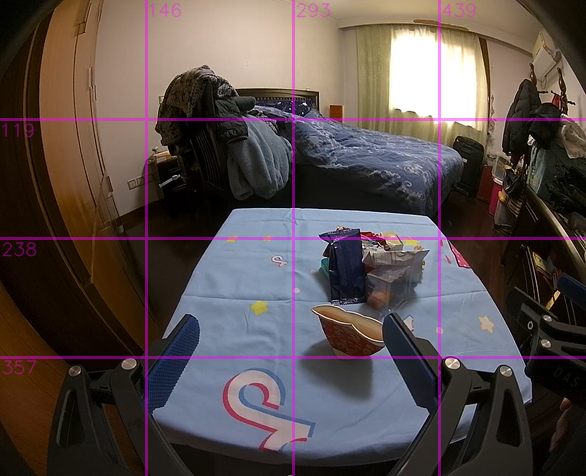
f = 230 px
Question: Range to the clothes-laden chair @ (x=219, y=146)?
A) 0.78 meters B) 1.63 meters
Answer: A)

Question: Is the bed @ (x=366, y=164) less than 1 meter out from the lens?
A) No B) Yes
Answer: B)

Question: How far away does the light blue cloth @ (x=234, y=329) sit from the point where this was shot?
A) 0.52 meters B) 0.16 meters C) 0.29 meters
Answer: C)

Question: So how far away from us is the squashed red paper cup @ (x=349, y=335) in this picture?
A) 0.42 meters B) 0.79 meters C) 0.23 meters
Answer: C)

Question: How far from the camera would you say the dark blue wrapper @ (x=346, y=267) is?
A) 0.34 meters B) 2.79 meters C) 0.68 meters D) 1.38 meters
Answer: A)

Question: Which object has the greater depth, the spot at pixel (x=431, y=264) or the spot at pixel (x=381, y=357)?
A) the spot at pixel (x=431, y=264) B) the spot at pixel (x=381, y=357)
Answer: A)

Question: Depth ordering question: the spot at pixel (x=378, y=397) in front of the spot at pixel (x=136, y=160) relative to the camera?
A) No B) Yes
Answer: B)

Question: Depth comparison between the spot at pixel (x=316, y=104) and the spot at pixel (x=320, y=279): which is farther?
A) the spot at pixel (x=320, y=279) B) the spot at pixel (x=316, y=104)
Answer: B)

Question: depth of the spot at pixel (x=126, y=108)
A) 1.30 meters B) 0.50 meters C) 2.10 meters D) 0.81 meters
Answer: A)

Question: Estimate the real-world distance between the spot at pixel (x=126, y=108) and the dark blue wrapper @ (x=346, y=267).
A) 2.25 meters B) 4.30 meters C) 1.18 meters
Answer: A)

